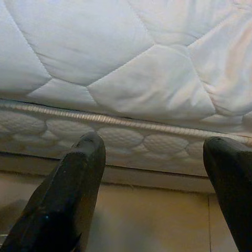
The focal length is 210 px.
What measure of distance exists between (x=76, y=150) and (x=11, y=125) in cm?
28.2

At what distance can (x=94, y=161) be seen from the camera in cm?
7.5

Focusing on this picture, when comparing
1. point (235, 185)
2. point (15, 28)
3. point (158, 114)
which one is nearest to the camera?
point (235, 185)

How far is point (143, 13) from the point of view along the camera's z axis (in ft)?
0.754

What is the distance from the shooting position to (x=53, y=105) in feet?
0.874

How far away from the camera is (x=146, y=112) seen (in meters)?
0.263

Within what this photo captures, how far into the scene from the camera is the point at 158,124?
28.7 cm

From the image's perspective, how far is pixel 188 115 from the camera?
0.262m

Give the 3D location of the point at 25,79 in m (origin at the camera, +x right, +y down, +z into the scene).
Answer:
(-0.107, -0.050, 0.234)

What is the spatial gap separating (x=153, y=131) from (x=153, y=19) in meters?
0.143

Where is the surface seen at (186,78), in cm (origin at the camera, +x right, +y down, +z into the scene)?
(6.8, -5.4, 23.7)

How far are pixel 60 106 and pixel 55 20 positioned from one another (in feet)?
0.317

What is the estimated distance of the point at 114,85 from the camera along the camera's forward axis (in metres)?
0.239

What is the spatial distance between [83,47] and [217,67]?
15.0 centimetres

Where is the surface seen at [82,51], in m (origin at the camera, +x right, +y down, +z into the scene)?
(-0.046, -0.078, 0.226)

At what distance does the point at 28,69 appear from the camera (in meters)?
0.228

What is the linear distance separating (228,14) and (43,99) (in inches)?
9.36

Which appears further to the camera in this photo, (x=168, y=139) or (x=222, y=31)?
(x=168, y=139)

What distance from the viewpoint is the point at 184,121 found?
10.68 inches

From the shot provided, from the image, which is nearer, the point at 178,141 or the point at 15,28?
the point at 15,28

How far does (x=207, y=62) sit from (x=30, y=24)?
0.629ft

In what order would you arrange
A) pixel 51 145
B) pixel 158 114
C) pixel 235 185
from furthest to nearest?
pixel 51 145, pixel 158 114, pixel 235 185

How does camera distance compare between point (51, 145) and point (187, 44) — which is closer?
point (187, 44)
